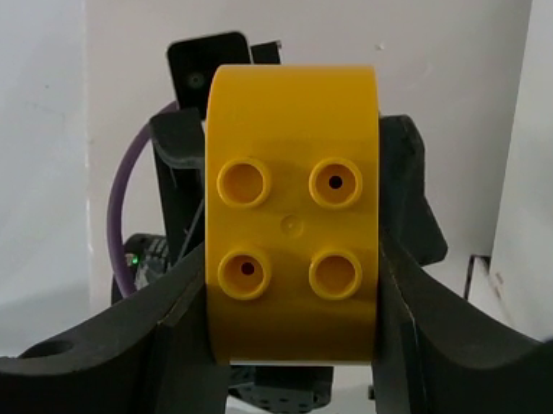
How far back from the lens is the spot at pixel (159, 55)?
74.3 centimetres
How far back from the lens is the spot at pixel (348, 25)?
70.6 centimetres
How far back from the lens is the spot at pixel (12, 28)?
77.6 centimetres
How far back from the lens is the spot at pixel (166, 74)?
75.0 centimetres
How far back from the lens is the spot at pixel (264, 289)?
10.4 centimetres
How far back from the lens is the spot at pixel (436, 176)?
76.3 centimetres
